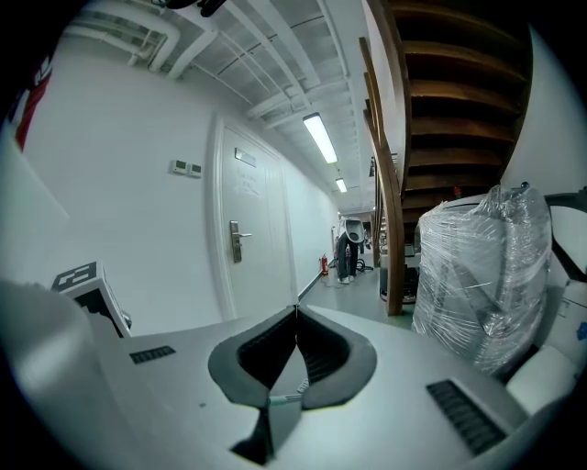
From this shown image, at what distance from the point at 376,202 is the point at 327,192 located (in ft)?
8.731

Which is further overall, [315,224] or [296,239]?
[315,224]

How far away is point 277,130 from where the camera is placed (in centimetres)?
207.5

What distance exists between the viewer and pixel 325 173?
404.8 cm

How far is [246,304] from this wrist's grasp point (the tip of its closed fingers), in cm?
141.5

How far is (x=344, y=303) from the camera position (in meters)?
2.001

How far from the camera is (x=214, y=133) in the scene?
1.001 m

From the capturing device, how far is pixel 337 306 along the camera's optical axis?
1.963 m

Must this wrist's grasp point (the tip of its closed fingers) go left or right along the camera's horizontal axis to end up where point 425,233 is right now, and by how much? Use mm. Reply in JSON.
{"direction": "right", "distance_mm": 850}

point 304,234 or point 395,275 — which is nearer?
point 395,275

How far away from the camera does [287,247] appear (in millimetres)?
2100

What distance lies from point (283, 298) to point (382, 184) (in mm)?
1984

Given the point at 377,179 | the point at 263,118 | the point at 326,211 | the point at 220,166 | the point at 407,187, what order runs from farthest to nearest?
the point at 326,211, the point at 377,179, the point at 263,118, the point at 407,187, the point at 220,166

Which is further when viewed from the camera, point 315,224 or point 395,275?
point 315,224

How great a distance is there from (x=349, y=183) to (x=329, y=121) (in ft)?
11.346

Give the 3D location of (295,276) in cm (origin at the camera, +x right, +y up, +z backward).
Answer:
(-0.6, -63.4, -218.0)

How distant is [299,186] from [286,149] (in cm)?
77.4

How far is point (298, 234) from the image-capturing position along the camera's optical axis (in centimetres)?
250.1

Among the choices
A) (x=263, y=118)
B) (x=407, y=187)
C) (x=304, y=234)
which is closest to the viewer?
(x=407, y=187)

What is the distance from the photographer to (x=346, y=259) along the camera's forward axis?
2.780 meters

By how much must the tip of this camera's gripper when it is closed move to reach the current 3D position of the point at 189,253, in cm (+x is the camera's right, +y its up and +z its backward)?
(-76.0, -6.4, -74.0)

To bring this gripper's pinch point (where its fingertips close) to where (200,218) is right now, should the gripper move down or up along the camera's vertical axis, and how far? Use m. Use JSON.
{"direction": "up", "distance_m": 0.204}

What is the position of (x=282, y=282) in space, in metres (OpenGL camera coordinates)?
(-0.187, -0.636, -1.902)

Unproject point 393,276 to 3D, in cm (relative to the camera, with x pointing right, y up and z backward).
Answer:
(114.2, -46.4, -140.6)

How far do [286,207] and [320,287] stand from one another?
69.52 inches

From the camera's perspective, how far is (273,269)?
1.747 m

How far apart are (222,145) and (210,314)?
1523 millimetres
